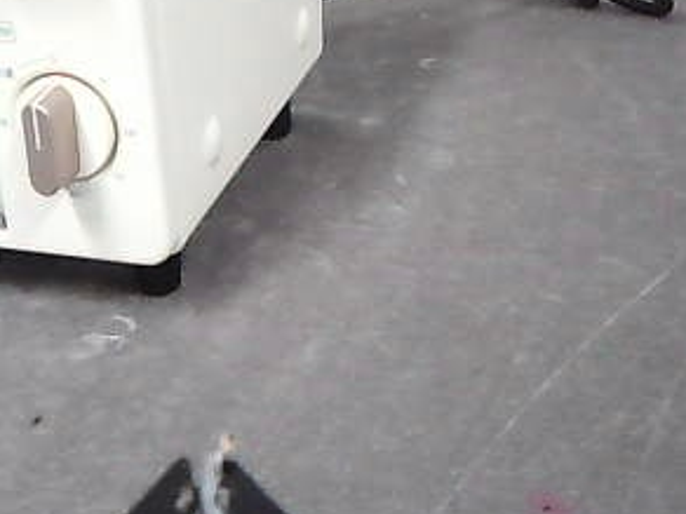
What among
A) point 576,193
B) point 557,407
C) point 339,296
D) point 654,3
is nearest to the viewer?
point 557,407

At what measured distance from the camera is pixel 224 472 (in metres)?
0.130

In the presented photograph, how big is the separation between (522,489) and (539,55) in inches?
13.65

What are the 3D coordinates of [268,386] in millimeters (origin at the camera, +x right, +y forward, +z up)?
(-25, 352, -43)

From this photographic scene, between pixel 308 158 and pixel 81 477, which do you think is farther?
pixel 308 158

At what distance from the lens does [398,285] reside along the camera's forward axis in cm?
40.5

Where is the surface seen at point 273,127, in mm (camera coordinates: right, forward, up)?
(-34, 523, 64)

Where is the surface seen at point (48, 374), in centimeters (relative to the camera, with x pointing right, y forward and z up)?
(-10.2, 35.7, -4.1)

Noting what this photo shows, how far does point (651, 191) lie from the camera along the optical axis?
0.465 metres

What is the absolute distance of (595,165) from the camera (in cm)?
48.6

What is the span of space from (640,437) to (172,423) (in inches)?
5.60

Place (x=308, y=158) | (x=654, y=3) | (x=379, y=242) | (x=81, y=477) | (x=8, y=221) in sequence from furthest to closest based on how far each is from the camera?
(x=654, y=3)
(x=308, y=158)
(x=379, y=242)
(x=8, y=221)
(x=81, y=477)

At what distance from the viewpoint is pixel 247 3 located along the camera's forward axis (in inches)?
16.22

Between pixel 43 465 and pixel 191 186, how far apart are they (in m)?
0.114

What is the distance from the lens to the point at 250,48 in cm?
42.2

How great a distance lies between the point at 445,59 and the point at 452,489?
0.341 m

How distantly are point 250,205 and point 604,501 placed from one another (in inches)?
8.33

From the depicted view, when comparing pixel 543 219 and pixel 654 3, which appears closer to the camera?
pixel 543 219

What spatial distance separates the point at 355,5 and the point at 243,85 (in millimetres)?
285

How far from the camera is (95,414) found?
13.33 inches

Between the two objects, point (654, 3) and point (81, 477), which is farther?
point (654, 3)

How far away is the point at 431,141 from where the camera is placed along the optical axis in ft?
1.682

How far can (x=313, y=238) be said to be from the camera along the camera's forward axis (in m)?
0.436
